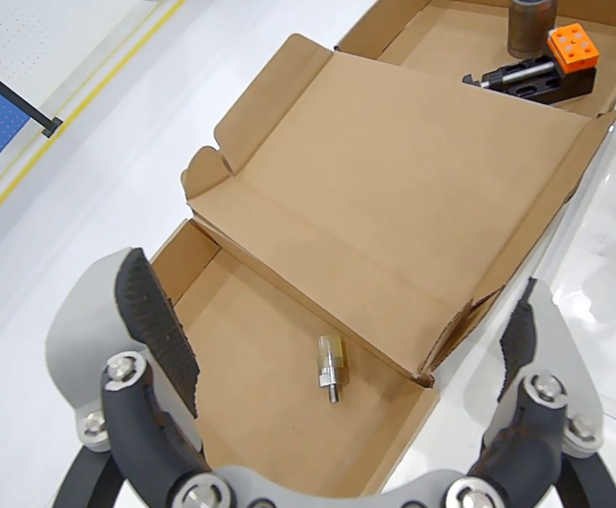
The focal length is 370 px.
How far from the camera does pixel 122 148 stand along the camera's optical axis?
6.356 ft

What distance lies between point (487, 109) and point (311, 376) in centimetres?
30.9

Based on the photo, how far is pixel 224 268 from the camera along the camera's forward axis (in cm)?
45.7

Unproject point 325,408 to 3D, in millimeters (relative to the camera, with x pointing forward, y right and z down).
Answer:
(334, 16, 143)

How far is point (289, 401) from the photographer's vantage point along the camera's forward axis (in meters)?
0.35

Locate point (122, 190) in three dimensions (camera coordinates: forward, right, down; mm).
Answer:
(1776, -872, -297)

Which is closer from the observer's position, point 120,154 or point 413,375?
point 413,375

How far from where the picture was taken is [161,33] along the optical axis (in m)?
2.36

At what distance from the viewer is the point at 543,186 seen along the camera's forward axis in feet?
0.95

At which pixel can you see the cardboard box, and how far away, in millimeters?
[394,196], 347 millimeters

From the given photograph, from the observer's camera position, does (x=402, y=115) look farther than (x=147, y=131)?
No

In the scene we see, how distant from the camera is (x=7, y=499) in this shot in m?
1.27

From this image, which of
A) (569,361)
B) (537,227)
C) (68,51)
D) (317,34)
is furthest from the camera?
(68,51)

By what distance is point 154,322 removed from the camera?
104 millimetres

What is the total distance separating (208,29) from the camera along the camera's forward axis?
2151 millimetres

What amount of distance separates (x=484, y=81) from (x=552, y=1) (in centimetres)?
10.5

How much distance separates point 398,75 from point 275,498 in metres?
0.43

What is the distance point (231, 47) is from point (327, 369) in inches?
81.87
